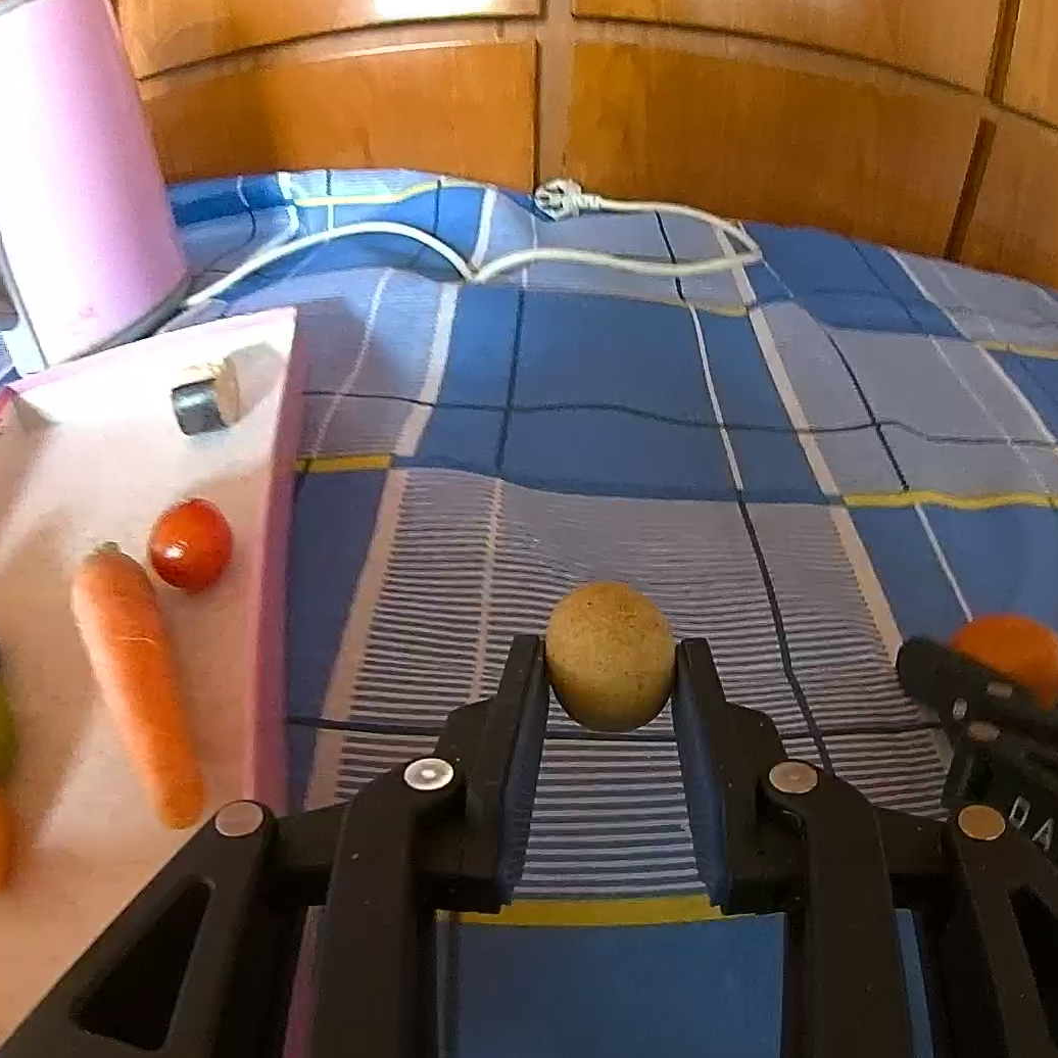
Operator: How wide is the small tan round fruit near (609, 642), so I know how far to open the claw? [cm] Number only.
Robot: 2.2
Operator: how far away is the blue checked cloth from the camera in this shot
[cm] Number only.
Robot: 27.0
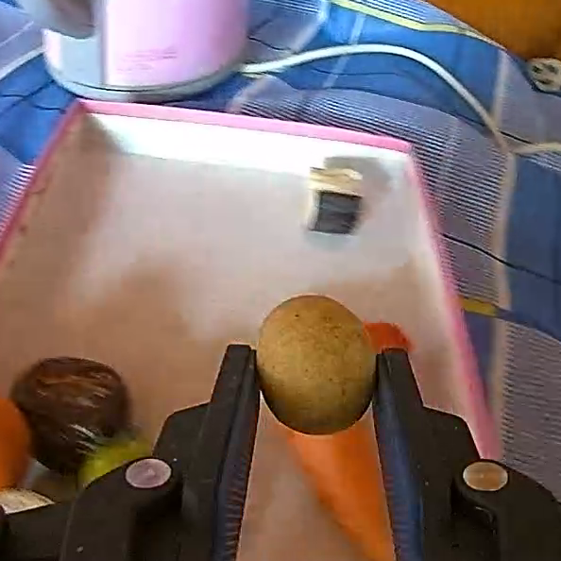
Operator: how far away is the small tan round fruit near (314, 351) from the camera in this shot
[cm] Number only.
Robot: 10.9
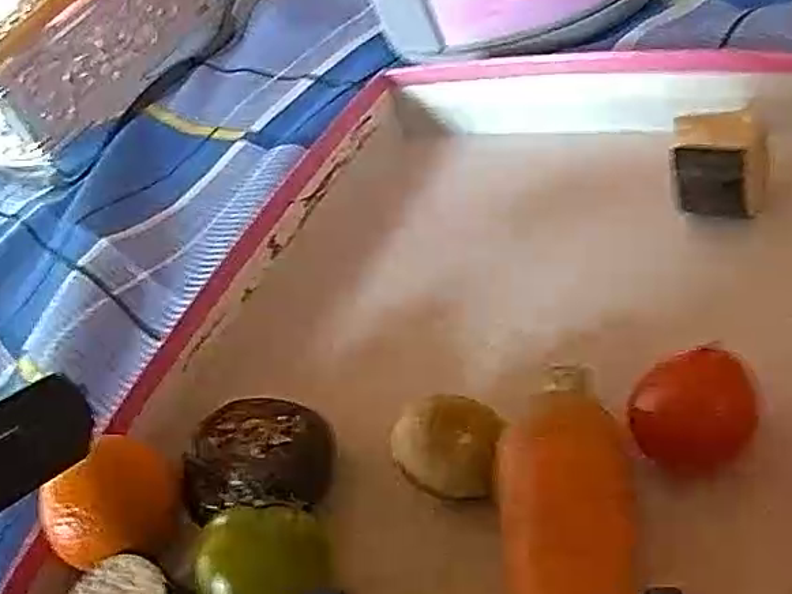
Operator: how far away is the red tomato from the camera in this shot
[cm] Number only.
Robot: 17.9
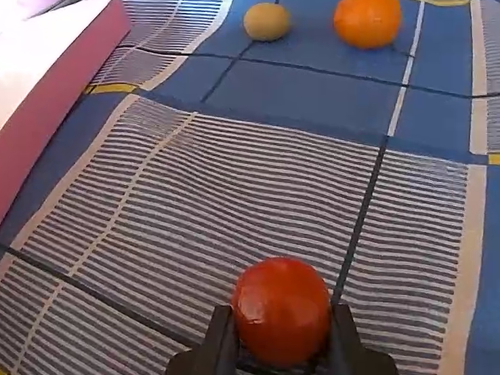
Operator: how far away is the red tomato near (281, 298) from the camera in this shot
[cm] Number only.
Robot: 10.9
